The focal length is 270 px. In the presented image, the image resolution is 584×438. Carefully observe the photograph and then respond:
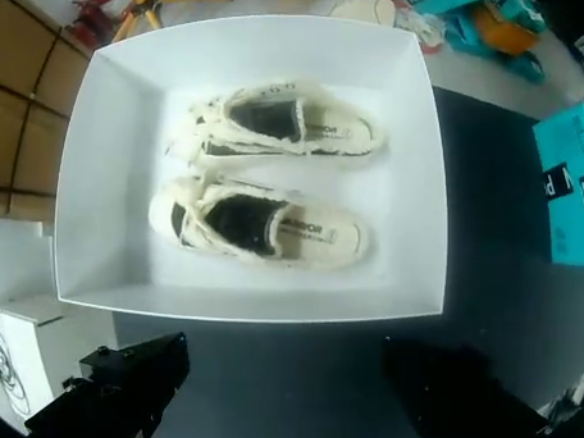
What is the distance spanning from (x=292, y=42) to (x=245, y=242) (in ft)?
0.761

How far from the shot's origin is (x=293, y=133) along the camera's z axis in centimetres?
27.8

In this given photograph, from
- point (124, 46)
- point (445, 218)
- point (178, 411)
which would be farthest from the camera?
point (178, 411)

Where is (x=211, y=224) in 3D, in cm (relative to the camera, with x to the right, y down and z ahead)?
(-8.5, 0.5, 28.0)

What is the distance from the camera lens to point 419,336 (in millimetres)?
337

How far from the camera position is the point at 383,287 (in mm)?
332

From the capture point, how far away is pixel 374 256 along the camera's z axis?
34.3 centimetres

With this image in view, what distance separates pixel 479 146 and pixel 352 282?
318 millimetres

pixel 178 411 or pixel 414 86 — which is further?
pixel 178 411

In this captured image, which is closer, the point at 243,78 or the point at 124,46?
the point at 124,46

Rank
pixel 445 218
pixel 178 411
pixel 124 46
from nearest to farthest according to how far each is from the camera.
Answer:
pixel 445 218
pixel 124 46
pixel 178 411

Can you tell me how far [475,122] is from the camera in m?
0.370

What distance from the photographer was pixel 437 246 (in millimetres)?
218

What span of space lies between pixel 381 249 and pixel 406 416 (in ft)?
0.945

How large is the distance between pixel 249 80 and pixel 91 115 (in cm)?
21.8

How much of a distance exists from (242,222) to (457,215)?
311mm

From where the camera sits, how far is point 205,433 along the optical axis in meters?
0.314

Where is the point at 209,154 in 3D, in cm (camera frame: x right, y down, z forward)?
(-9.9, -7.9, 31.1)

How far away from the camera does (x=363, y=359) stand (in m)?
0.332

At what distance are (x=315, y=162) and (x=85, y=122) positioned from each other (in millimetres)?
296

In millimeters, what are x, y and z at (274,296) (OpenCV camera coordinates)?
(-19, 87, 295)

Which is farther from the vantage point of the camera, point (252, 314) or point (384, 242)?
point (384, 242)

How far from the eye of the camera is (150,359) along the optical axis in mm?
67
